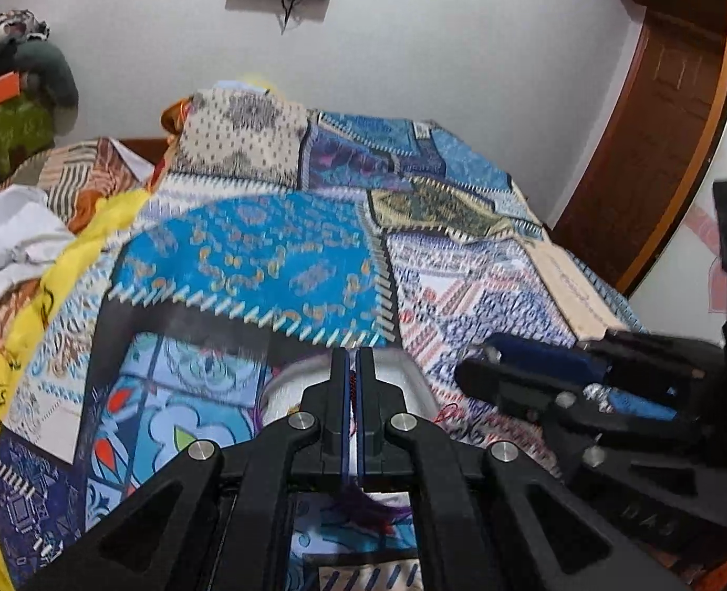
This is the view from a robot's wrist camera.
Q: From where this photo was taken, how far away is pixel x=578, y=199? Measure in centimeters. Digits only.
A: 179.1
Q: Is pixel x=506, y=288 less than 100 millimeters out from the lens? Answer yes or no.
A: no
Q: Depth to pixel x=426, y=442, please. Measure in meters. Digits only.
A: 0.074
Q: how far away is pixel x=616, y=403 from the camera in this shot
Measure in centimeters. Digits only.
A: 18.7
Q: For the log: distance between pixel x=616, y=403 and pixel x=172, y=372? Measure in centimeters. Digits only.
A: 31.4
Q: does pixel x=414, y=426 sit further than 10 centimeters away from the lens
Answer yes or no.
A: no
